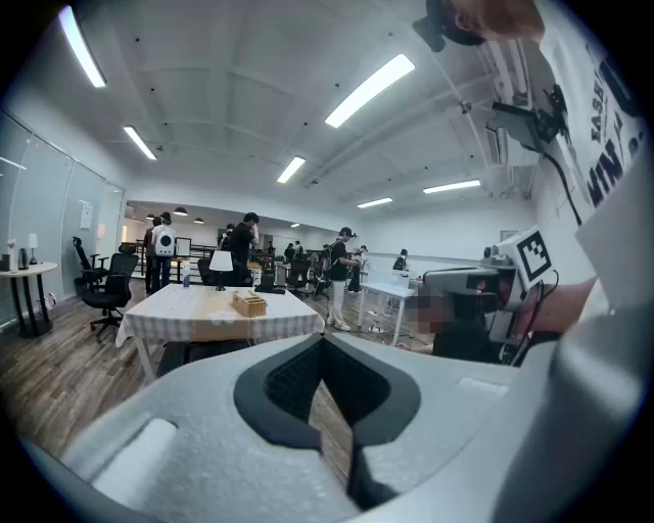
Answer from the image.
Which one is closer up, the spot at pixel <285, 177> or the spot at pixel <228, 302>?
The spot at pixel <228, 302>
Which one is closer up, the spot at pixel <348, 311> or the spot at pixel <364, 331>?
The spot at pixel <364, 331>
Which one is closer up, the spot at pixel <401, 130> or the spot at pixel <270, 132>?
The spot at pixel <401, 130>
Let me know the depth of the spot at pixel <304, 329>. Give it in feet.
Roughly 3.3 feet
